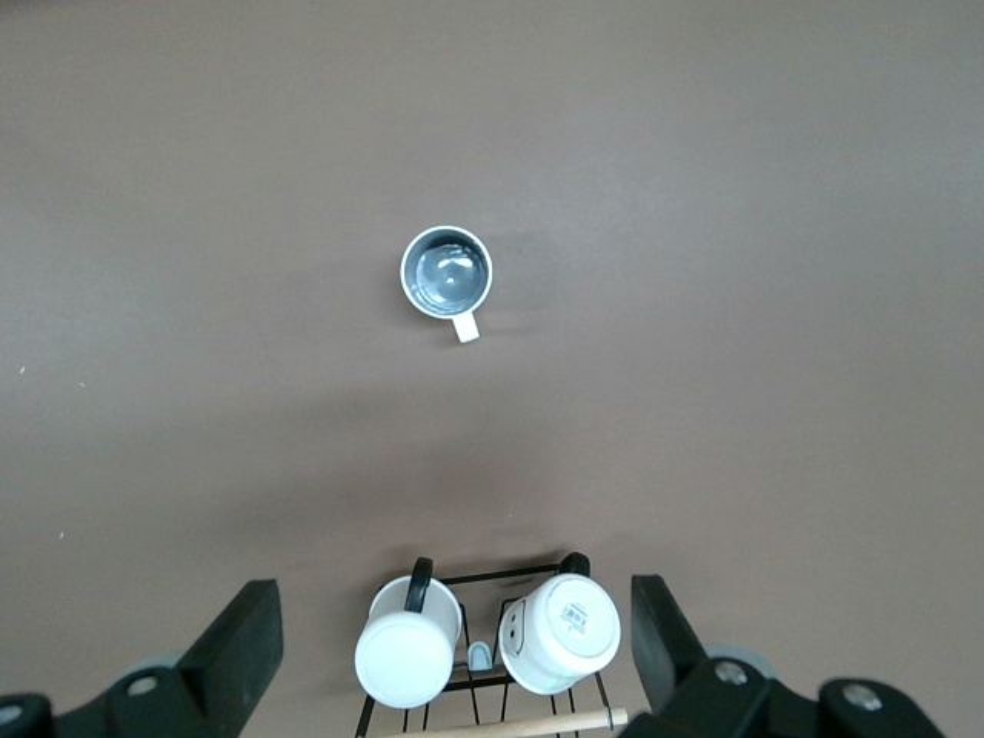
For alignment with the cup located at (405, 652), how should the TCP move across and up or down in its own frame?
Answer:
Go 6.5 centimeters to the left and 22.5 centimeters down.
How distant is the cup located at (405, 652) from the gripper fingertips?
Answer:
40.3 centimeters, roughly.
